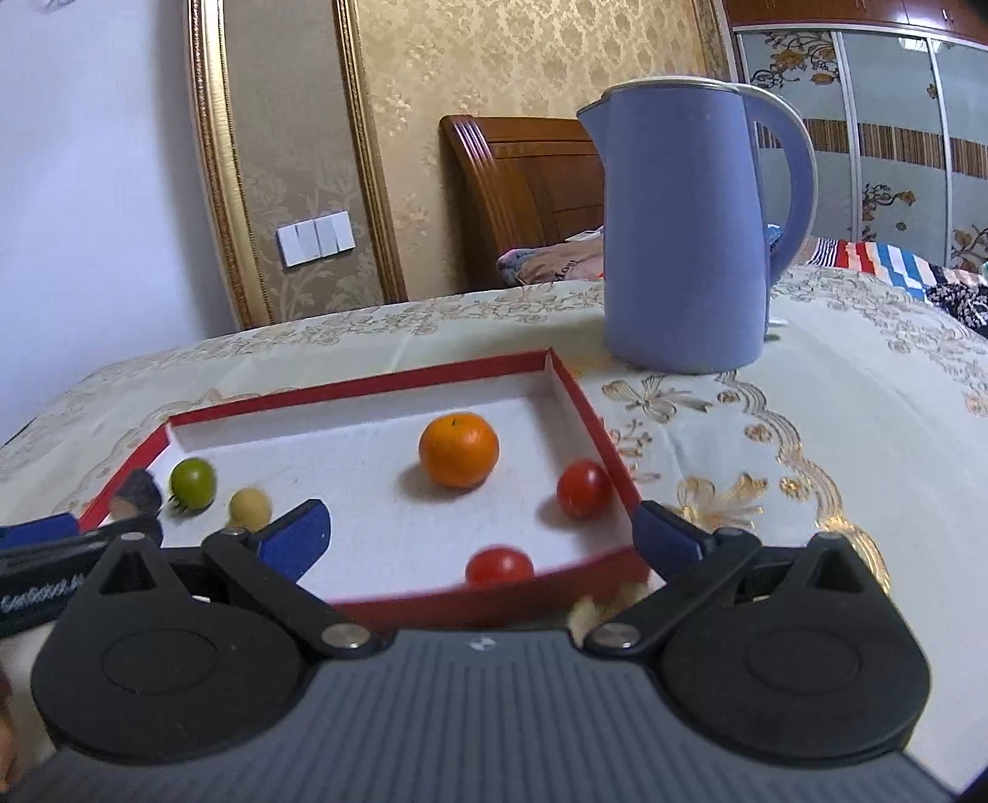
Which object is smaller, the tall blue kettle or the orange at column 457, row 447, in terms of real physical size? orange
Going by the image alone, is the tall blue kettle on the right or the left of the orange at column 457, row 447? right
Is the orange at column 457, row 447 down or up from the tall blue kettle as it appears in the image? down
